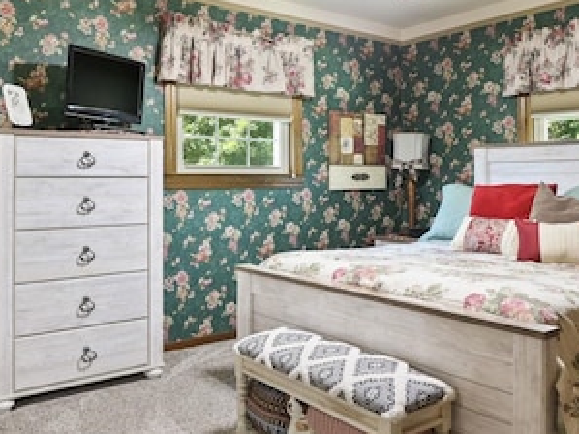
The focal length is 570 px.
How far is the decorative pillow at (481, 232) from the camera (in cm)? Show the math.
Edges: (451, 245), (510, 220)
Actual size ≈ 36.6 cm
Apparent size = sqrt((510 - 451)^2 + (245 - 220)^2) = 64 px
Depth = focal length * actual size / apparent size = 570 * 36.6 / 64 = 326.0 cm
